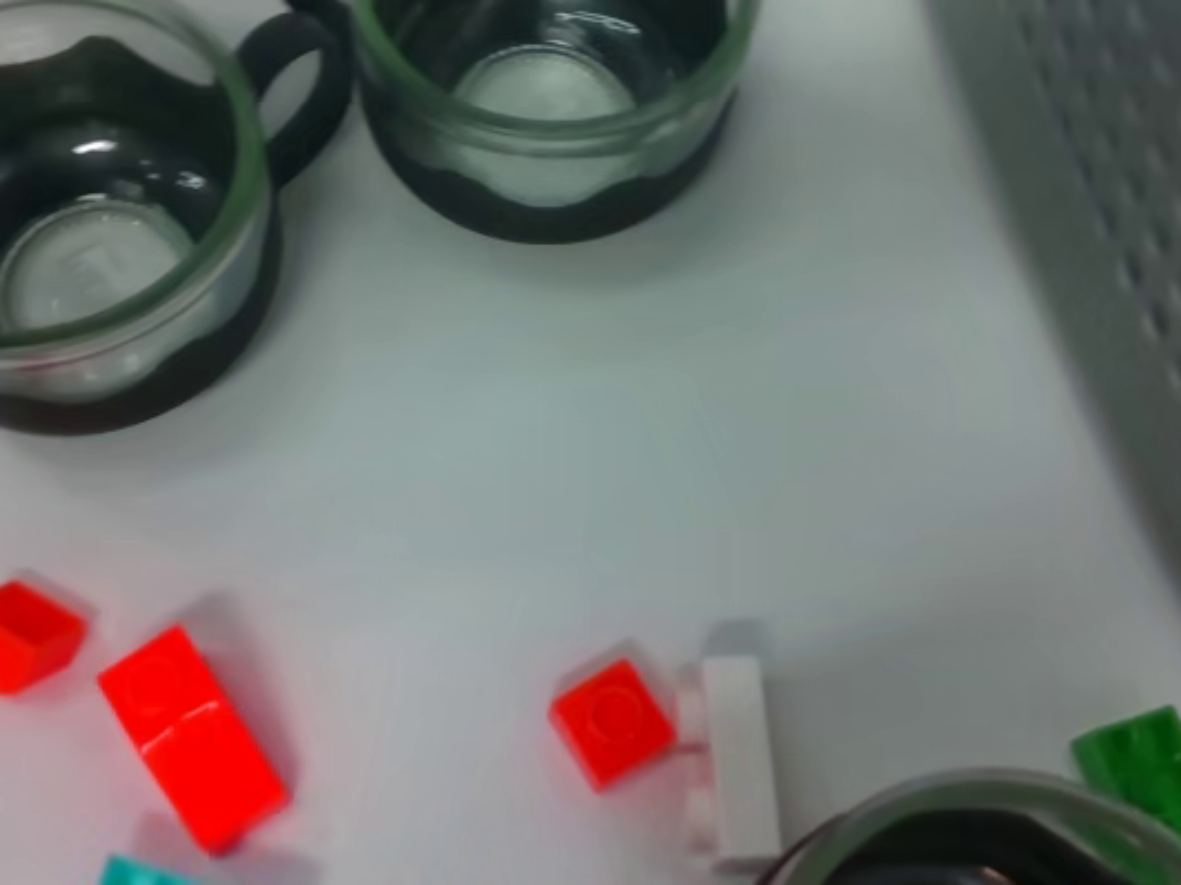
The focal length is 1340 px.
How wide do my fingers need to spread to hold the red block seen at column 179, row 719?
0.016 metres
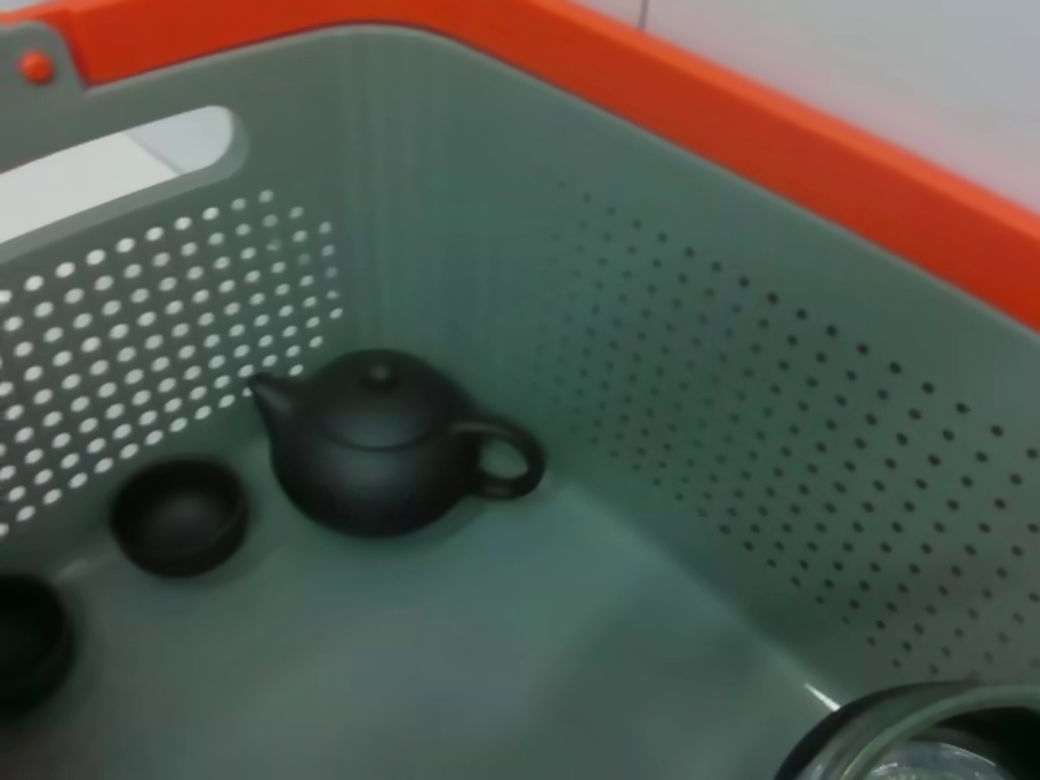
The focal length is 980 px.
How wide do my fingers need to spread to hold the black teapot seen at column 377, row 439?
0.087 metres
